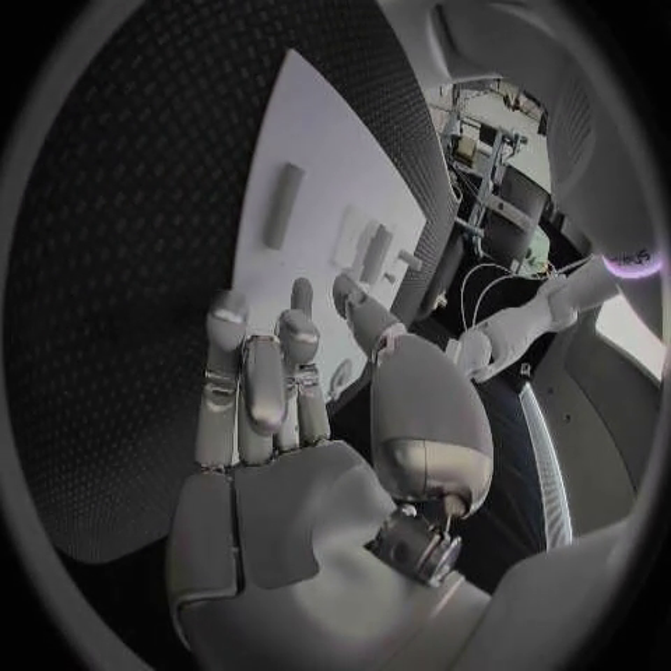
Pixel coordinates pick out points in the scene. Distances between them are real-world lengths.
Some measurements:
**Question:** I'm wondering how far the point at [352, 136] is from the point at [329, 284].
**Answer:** ~13.2 cm

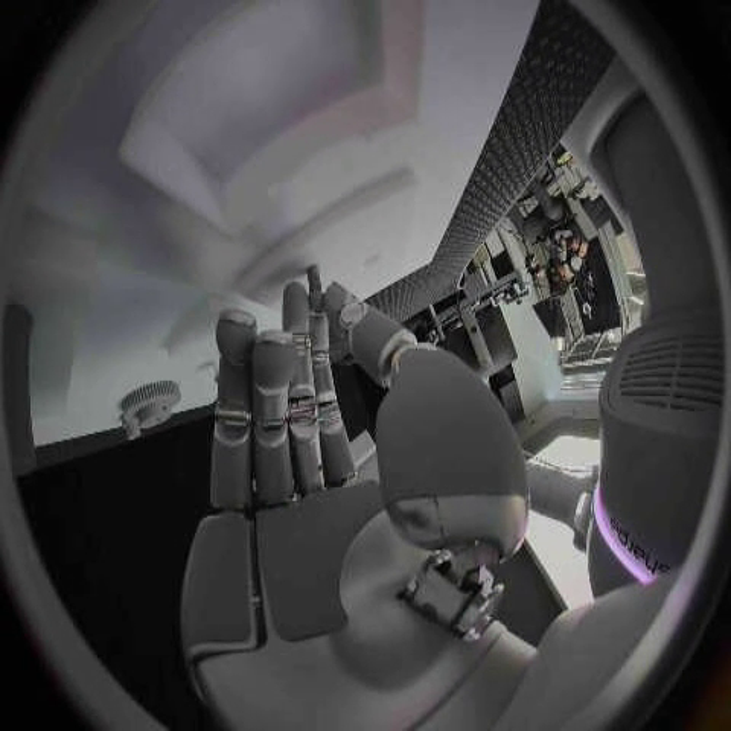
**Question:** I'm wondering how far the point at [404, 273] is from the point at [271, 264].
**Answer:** ~17.9 cm

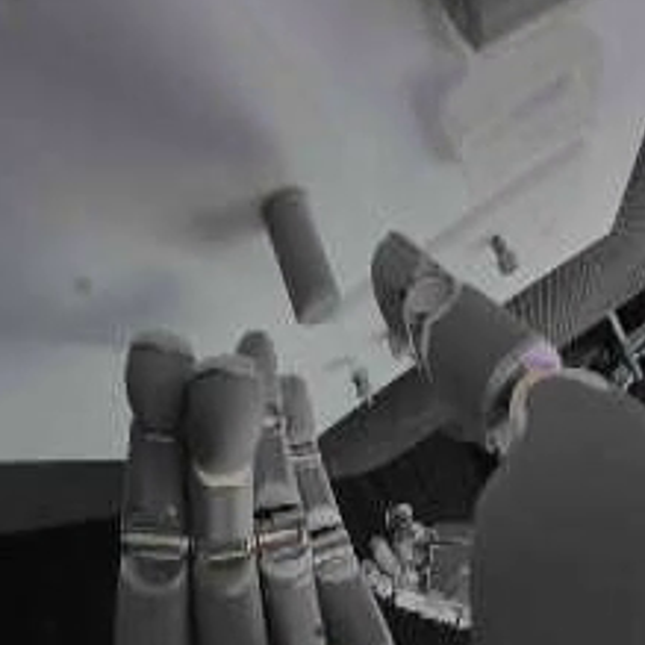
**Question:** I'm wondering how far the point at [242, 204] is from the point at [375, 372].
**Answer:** ~22.9 cm

